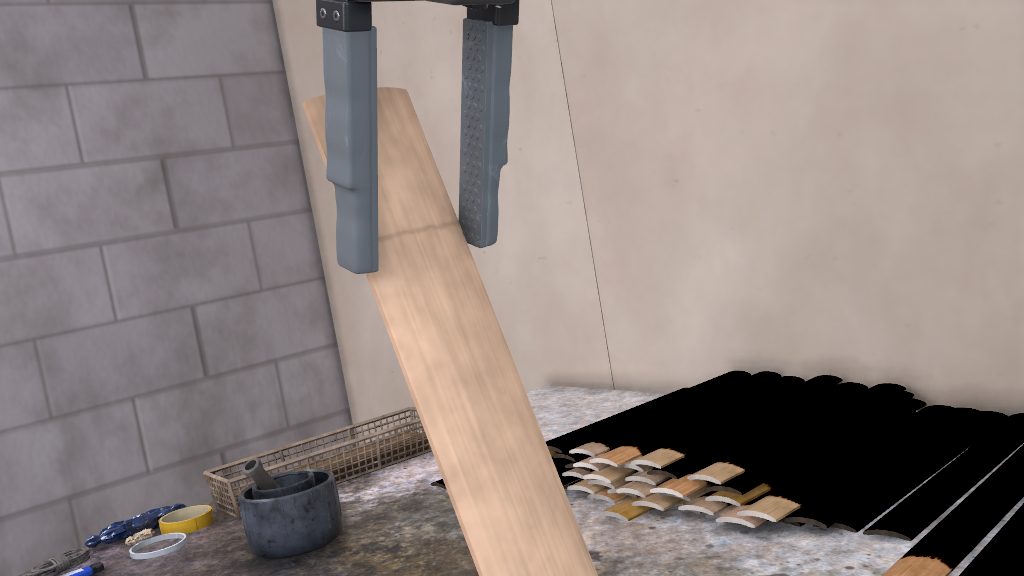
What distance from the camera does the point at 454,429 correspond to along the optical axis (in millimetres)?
409

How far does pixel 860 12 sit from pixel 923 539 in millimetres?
809

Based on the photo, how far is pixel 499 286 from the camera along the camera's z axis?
2250 millimetres

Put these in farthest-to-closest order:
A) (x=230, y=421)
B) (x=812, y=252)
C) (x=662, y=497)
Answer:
(x=230, y=421), (x=812, y=252), (x=662, y=497)

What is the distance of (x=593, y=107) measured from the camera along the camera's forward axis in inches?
75.51

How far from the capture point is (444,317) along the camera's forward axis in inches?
16.65

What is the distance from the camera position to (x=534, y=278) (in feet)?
7.059

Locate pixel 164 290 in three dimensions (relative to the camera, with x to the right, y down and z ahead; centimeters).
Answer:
(-91.0, 0.7, 256.3)

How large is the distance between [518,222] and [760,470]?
1.027 metres

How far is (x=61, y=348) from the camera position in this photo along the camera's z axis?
2.398 m

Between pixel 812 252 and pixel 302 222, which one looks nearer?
pixel 812 252

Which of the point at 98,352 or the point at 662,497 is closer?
the point at 662,497

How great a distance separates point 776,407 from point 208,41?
1.902m

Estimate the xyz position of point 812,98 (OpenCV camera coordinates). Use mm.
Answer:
(477, -301, 1554)

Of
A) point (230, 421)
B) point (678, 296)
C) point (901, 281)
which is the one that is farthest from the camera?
point (230, 421)

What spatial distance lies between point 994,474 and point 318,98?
1.051 m

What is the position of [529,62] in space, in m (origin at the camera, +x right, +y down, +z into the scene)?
(0.036, -0.468, 2.031)

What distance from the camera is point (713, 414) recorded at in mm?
1495

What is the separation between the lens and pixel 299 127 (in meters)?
2.805

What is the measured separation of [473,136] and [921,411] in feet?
3.895

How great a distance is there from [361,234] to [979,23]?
122.3cm

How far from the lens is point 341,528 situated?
54.55 inches

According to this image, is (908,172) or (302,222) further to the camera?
(302,222)
